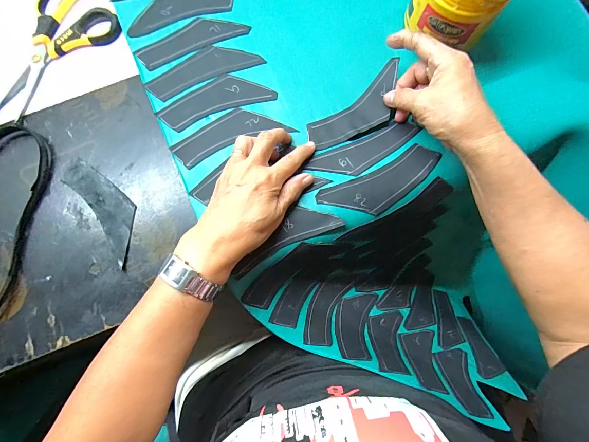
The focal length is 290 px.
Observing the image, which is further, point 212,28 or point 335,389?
point 212,28

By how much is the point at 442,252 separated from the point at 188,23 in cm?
49.3

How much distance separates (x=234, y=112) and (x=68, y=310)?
28.5 centimetres

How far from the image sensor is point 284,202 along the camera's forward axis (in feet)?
0.986

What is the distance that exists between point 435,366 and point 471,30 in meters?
0.384

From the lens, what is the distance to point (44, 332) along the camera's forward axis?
31.1cm

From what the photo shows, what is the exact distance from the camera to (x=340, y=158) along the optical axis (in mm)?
334

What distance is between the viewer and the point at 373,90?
34.4 cm

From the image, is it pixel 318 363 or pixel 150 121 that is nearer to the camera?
pixel 318 363

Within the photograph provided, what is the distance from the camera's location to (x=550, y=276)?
0.249m

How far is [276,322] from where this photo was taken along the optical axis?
1.110 ft

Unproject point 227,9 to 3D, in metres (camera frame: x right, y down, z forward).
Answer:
(-0.085, -0.269, 0.373)

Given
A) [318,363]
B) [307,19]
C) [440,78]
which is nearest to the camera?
[440,78]

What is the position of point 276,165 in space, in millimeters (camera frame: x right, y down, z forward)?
(-18, -57, 297)

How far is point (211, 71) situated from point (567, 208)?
15.45 inches

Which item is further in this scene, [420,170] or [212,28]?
[212,28]

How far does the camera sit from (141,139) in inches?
13.45

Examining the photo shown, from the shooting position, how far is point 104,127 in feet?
1.130

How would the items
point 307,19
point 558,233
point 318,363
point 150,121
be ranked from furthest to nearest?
point 307,19, point 150,121, point 318,363, point 558,233

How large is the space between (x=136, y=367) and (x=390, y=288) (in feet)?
1.138

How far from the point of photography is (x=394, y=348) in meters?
0.358

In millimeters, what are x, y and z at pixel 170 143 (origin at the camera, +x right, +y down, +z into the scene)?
(-142, -90, 336)

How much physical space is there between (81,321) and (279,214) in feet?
0.787
